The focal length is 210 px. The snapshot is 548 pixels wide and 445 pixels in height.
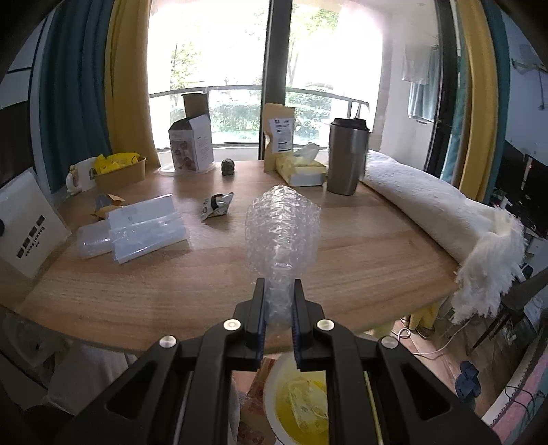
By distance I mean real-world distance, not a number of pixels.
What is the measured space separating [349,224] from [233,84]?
2023 mm

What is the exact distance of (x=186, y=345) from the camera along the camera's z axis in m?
0.067

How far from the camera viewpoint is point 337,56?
5.295 feet

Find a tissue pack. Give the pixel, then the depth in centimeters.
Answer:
(301, 169), 45.8 centimeters

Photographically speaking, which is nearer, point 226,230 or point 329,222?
point 226,230

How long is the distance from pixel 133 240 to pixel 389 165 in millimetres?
540

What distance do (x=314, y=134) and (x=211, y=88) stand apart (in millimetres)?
1241

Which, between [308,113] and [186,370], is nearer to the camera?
[186,370]

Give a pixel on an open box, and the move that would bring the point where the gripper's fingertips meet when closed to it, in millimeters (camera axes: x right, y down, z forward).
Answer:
(190, 144), offset (-228, -259, 361)

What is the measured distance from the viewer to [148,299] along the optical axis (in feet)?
0.628

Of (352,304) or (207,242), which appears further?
(207,242)

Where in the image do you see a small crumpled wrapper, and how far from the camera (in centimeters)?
(218, 205), 32.9 centimeters

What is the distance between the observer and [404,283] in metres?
0.230

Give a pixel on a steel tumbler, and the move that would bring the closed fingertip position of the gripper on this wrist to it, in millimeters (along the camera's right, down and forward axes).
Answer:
(346, 157), offset (144, -184, 276)

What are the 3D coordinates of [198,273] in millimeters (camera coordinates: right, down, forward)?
(-93, 54, 236)

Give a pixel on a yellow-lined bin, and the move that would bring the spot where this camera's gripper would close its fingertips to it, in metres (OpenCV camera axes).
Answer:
(271, 394), offset (-0.009, 0.194, 0.096)

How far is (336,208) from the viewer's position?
0.395 meters

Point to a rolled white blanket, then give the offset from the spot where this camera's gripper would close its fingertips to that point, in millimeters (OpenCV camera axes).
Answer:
(428, 205), offset (273, -77, 176)

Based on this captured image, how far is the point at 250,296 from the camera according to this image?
0.214m

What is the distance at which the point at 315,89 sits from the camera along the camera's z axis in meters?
1.863

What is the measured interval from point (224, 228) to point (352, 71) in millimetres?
2405

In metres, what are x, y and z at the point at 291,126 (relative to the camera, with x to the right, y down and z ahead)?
(0.043, -0.297, 0.558)

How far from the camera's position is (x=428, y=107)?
1.172m
